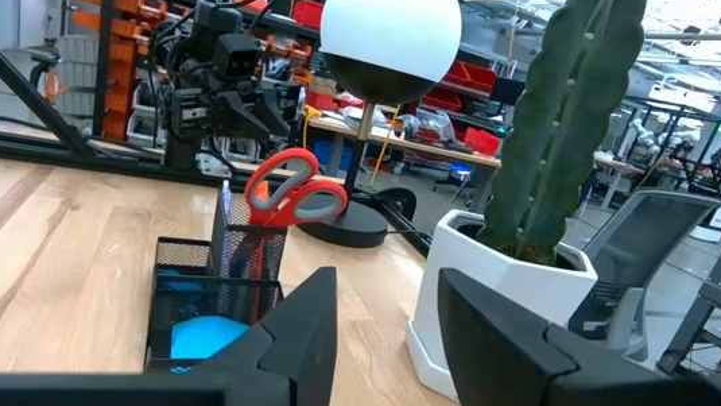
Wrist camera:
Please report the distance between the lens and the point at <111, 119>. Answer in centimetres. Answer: 241.1
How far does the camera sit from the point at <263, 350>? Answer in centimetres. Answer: 6.4
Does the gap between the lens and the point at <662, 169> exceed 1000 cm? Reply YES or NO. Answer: NO
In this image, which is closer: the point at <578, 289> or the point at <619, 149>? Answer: point at <578, 289>
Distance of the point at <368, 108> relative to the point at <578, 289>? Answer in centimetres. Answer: 39.9
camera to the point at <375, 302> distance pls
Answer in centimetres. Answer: 50.2
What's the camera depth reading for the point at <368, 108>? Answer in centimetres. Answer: 64.6
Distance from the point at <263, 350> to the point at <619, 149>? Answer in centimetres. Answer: 598.8
